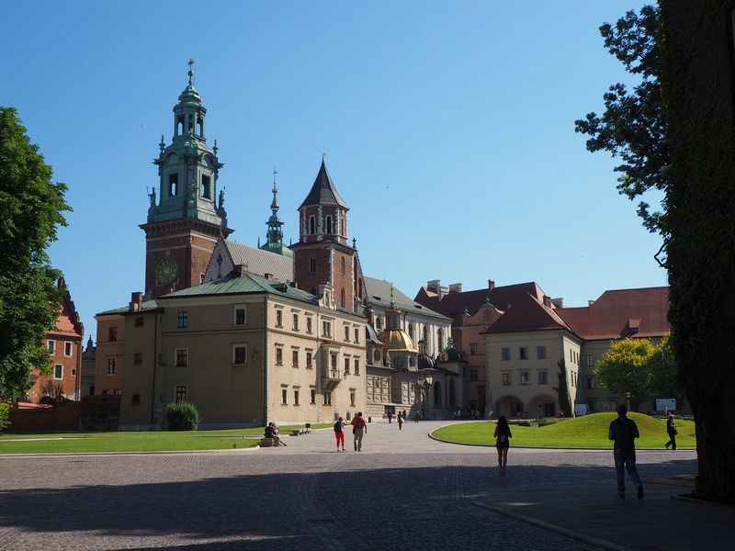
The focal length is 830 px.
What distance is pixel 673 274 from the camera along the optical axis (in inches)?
666

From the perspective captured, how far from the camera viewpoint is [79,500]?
1695cm

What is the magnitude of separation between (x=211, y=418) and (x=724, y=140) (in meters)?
55.6

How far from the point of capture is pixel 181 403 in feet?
195

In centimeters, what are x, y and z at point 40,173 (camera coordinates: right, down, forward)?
(-1385, -434, 3509)

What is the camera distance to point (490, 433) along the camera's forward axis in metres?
50.6

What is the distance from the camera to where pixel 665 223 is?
56.7 feet

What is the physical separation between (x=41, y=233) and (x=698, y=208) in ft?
89.4

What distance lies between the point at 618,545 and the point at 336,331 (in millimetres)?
68866

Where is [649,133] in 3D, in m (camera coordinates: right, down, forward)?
(8.06, -4.06, 23.69)

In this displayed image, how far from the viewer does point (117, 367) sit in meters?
76.8

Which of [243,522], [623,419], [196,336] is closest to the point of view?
[243,522]

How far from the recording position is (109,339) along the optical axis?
77.7 metres

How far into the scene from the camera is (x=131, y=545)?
11297 mm

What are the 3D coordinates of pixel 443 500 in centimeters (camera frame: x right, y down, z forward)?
(152, 450, 1658)

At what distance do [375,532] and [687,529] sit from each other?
14.9 ft

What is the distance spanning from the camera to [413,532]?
12250 millimetres

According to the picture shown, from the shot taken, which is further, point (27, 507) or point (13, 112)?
point (13, 112)

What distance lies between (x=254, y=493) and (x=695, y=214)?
427 inches

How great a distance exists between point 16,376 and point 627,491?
26.9m

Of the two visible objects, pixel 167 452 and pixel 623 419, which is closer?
pixel 623 419

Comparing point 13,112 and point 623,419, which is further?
point 13,112

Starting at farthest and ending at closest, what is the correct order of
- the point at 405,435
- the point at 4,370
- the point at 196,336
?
1. the point at 196,336
2. the point at 405,435
3. the point at 4,370
